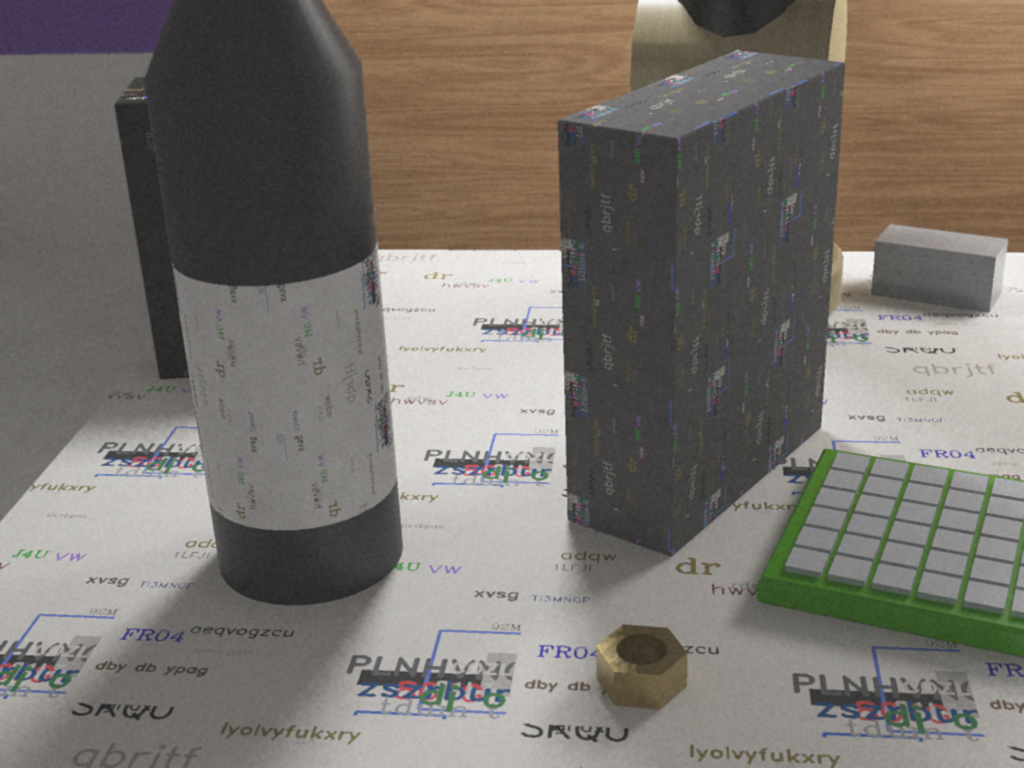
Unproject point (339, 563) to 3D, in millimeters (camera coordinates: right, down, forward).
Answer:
(-78, 81, 616)

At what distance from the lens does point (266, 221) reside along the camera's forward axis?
0.542 m

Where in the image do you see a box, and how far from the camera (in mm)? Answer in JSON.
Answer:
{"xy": [695, 288], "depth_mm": 599}

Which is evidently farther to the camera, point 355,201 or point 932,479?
point 932,479

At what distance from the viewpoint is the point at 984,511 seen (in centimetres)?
64.4

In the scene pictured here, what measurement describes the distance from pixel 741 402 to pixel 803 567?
9.6 cm

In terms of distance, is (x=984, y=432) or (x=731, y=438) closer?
(x=731, y=438)

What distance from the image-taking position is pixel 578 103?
129.3 cm

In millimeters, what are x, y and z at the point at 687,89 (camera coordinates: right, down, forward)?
(81, -135, 630)

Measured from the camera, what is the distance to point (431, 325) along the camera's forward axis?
0.907m

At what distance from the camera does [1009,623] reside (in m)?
0.564

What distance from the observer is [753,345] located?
66.0 cm

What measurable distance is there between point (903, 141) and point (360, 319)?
83.7cm

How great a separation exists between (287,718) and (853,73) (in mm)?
911

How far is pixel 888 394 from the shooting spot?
0.789 m

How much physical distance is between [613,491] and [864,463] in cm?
13.2

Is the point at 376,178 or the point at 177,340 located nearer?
the point at 177,340

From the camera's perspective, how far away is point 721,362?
636 millimetres
